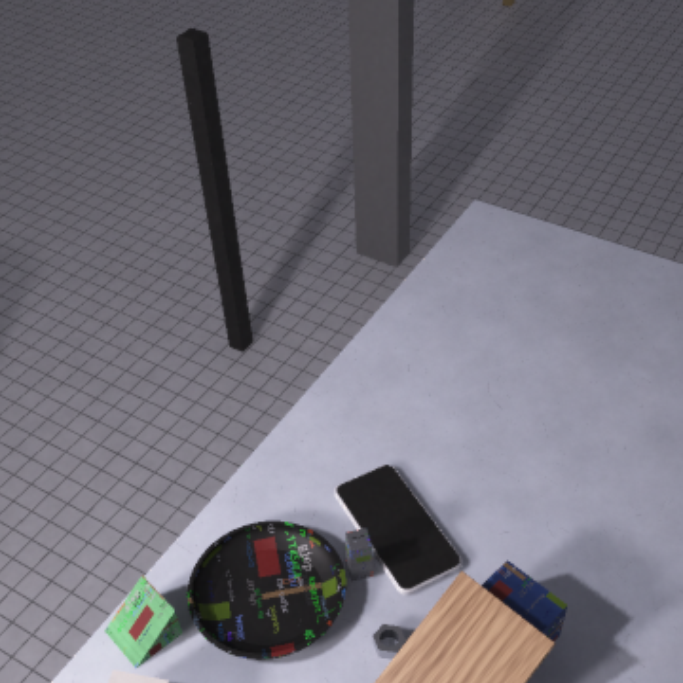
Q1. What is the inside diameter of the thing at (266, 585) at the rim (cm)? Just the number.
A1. 13.6

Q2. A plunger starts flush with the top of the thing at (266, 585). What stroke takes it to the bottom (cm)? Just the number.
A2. 1.7

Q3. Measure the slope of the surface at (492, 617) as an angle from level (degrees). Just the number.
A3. 25

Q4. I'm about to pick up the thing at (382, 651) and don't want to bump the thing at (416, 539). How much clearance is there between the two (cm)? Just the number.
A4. 4.0

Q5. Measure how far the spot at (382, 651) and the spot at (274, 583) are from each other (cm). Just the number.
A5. 12.6

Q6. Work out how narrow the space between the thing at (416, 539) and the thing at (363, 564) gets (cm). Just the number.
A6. 0.7

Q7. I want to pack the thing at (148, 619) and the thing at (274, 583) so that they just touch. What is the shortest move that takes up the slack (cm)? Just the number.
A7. 1.2

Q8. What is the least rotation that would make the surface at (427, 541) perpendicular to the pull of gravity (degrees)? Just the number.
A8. 0

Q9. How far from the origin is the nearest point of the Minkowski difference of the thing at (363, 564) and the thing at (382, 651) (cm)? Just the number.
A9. 5.8

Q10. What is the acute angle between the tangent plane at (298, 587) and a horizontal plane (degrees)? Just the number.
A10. 0

